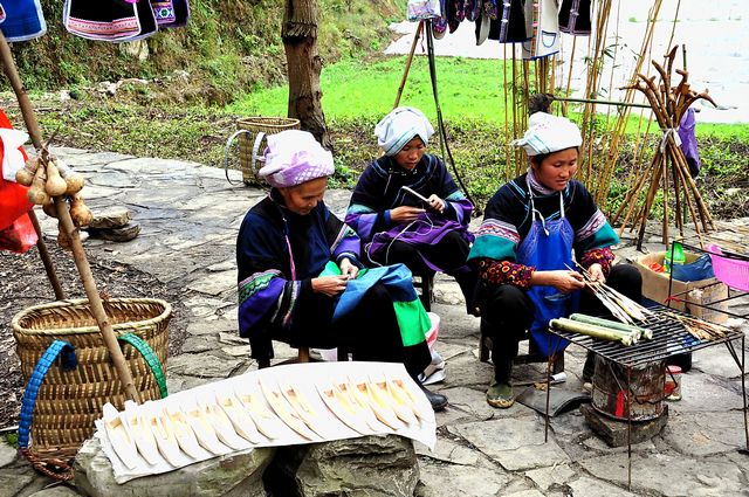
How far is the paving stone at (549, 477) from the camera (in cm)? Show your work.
Edges: (532, 481), (575, 472)
Actual size ≈ 19.2 cm
Size in pixels = √((575 - 532)² + (481 - 472)²) = 44 px
Focal length ≈ 810 px
Distance from the camera = focal length · actual size / size in pixels = 810 · 19.2 / 44 = 353.5 cm
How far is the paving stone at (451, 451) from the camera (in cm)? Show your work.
Edges: (414, 443), (479, 459)
Actual size ≈ 30.3 cm
Size in pixels = √((479 - 414)² + (459 - 443)²) = 67 px
Distance from the camera = focal length · actual size / size in pixels = 810 · 30.3 / 67 = 366.3 cm
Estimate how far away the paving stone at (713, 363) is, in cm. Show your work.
Edges: (692, 365), (738, 365)
Actual size ≈ 26.5 cm
Size in pixels = 738 - 692 = 46 px
Distance from the camera = focal length · actual size / size in pixels = 810 · 26.5 / 46 = 466.6 cm
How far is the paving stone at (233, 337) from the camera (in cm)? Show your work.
Edges: (218, 340), (248, 339)
Actual size ≈ 18.6 cm
Size in pixels = √((248 - 218)² + (340 - 339)²) = 30 px
Distance from the camera = focal length · actual size / size in pixels = 810 · 18.6 / 30 = 502.2 cm
